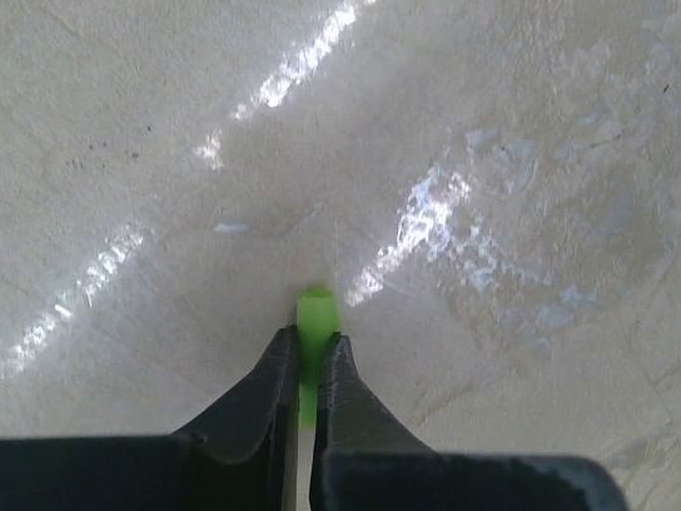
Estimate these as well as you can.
Prompt: Which object lies further away from the lens, point x=347, y=333 or point x=99, y=110? Tell me briefly.
Response: Of the pair point x=347, y=333 and point x=99, y=110, the one farther out is point x=347, y=333.

Prompt: What is the true 3D distance from point x=99, y=110 to point x=502, y=164? Tell me briefly.
Response: Between point x=99, y=110 and point x=502, y=164, the distance is 117 mm.

Prompt: Let me know the depth of point x=175, y=14. Tell me briefly.
Response: The camera is separated from point x=175, y=14 by 129 mm.

Prompt: In this photo, does point x=250, y=155 lie less than 110 mm from the point the shot was taken from? True or false?
Response: false

